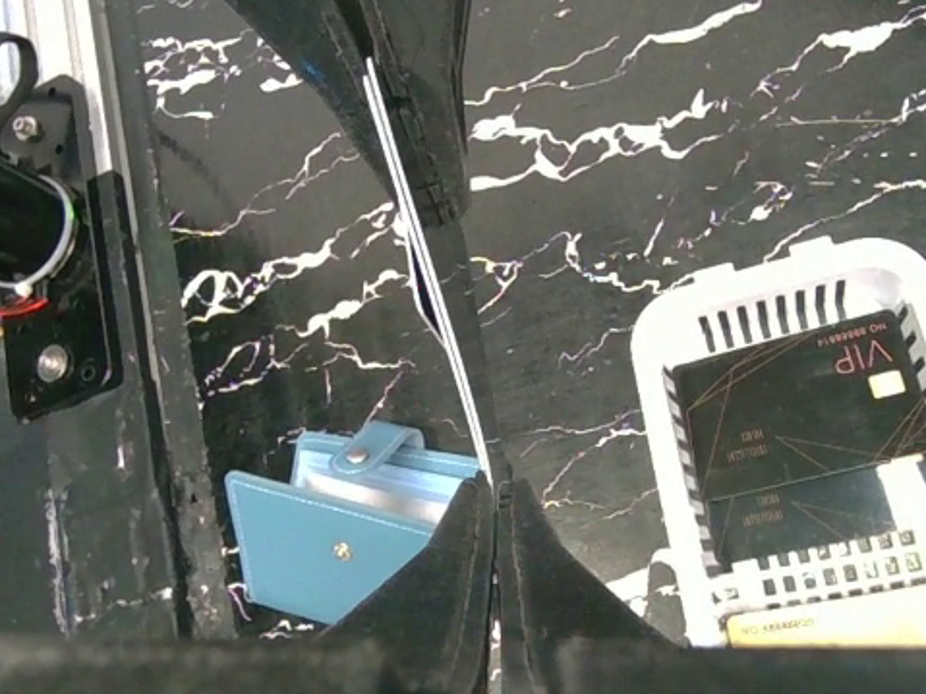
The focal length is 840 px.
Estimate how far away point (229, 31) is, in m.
0.46
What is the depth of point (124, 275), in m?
0.46
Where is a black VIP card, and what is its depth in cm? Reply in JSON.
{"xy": [805, 406], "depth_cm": 31.5}
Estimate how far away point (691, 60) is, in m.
0.37
